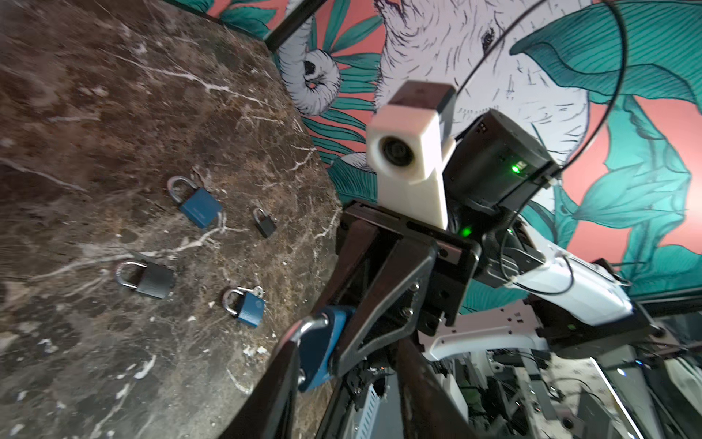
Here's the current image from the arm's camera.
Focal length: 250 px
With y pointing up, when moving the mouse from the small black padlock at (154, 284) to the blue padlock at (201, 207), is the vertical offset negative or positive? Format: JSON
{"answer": "positive"}
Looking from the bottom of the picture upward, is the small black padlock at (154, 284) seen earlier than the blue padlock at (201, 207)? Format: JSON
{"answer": "yes"}
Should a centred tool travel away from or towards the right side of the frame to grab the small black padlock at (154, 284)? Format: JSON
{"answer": "away from"}
